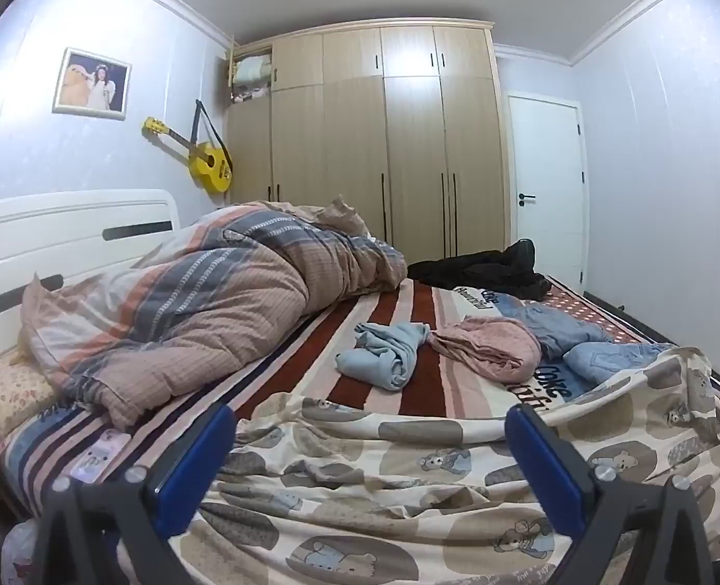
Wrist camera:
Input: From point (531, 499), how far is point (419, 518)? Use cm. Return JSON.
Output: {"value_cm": 13}
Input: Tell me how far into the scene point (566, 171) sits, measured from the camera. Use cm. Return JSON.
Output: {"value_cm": 240}
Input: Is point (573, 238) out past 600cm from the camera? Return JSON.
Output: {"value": false}
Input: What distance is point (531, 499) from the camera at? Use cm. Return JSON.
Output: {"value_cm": 25}
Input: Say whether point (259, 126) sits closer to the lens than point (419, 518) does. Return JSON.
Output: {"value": false}
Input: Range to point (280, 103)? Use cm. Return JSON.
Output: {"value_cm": 210}
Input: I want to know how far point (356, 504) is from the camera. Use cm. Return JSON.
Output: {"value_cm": 29}
